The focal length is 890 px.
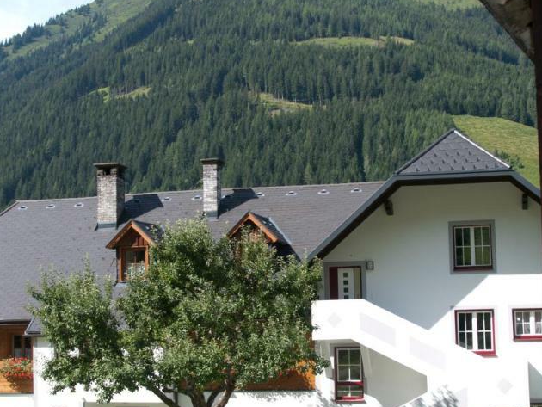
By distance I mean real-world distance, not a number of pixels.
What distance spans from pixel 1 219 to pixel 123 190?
6.33 m

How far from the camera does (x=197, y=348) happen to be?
945 inches

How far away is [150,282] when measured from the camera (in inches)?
990

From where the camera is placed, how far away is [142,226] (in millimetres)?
31417

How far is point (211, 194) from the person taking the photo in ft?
116

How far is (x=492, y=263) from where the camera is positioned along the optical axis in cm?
2835

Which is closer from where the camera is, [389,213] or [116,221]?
[389,213]

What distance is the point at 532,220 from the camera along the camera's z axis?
28097mm

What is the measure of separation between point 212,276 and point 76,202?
16.0m

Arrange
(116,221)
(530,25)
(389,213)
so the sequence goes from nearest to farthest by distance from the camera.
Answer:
(530,25) → (389,213) → (116,221)

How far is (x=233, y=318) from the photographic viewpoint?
24931 mm

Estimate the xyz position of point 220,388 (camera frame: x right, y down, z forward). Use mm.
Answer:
(-1494, 5485, 26391)

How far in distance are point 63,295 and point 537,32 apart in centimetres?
2225

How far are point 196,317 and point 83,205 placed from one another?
16.3m

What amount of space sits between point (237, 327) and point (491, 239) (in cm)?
898

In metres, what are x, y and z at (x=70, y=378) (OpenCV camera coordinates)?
(-5.68, 4.94, 25.19)

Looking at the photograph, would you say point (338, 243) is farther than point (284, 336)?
Yes

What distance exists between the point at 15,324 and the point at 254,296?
12527mm

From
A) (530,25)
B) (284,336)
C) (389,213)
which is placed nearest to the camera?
(530,25)

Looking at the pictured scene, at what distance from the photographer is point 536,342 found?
28076 millimetres

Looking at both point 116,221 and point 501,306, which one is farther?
point 116,221

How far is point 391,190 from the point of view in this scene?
28.1 metres

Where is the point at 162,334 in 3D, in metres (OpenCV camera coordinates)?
(-3.02, 3.63, 24.73)
